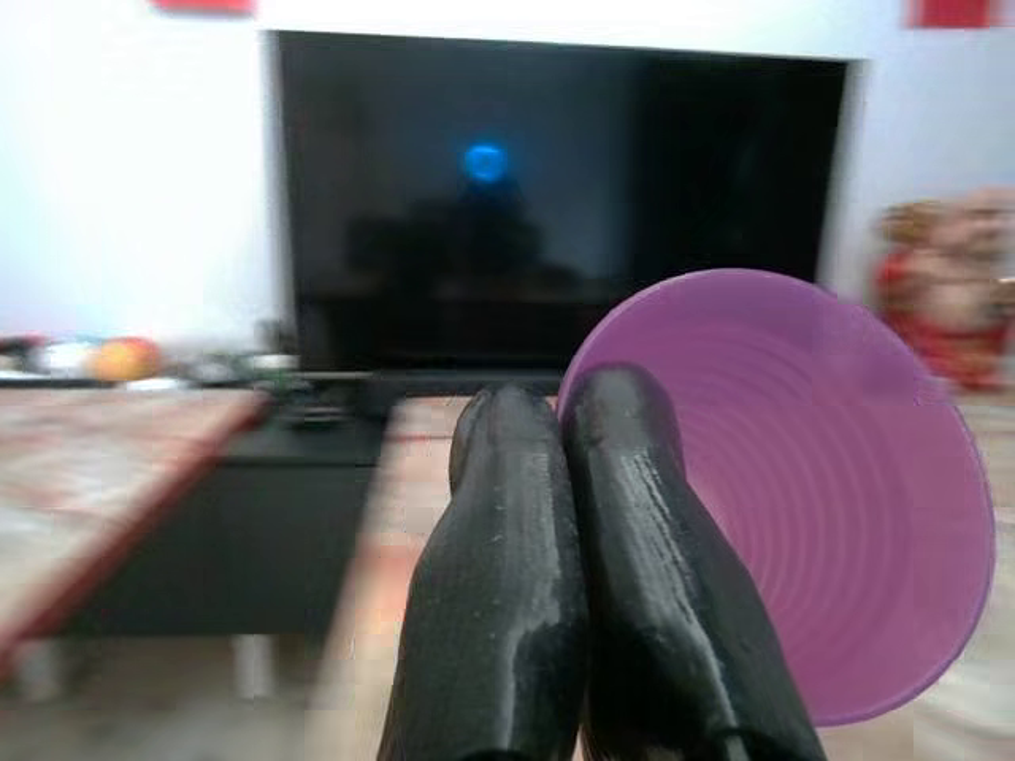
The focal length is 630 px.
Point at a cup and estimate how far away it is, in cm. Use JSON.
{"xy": [808, 508], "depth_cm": 13.7}
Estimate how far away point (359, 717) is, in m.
0.312
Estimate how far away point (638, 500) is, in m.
0.067
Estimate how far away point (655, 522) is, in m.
0.064
